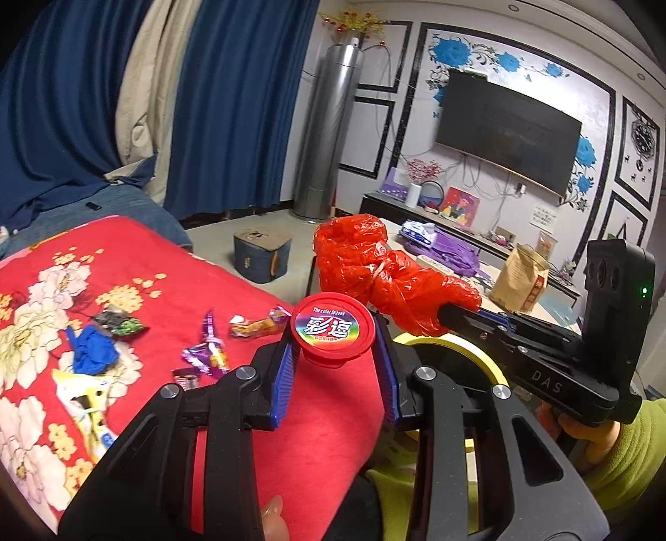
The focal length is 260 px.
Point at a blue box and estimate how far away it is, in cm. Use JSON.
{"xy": [260, 256], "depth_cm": 132.4}
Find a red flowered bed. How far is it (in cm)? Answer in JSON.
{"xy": [137, 275], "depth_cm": 33.0}
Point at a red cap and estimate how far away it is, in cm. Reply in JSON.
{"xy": [332, 330], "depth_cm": 10.0}
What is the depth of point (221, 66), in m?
1.274
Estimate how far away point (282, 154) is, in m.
2.132
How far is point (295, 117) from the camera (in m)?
2.118
